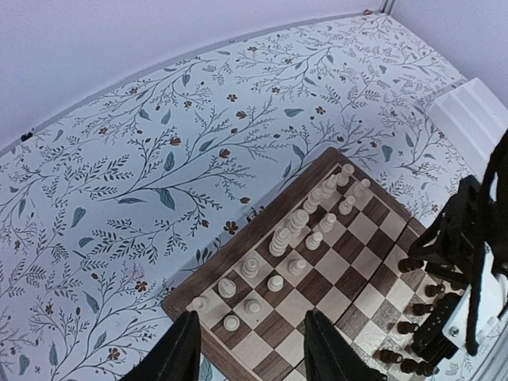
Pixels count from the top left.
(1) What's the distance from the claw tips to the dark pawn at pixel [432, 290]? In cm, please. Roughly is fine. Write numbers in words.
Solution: twenty-eight centimetres
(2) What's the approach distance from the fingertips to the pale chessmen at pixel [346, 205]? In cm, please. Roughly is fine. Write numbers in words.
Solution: nineteen centimetres
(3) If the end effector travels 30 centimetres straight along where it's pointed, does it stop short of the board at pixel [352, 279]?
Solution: no
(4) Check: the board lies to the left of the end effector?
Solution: no
